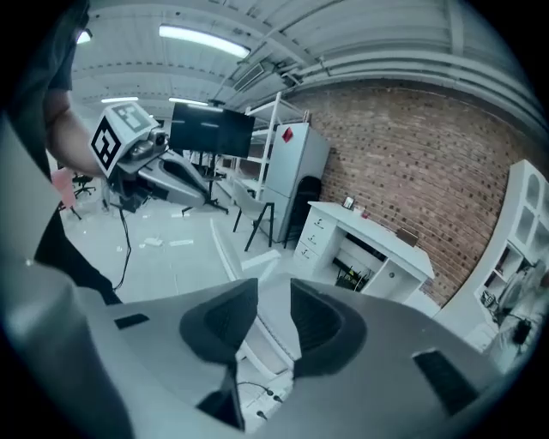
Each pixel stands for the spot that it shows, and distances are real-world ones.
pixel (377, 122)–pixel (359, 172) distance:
2 ft
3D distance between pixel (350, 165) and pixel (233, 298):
6 ft
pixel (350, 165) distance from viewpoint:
5 ft
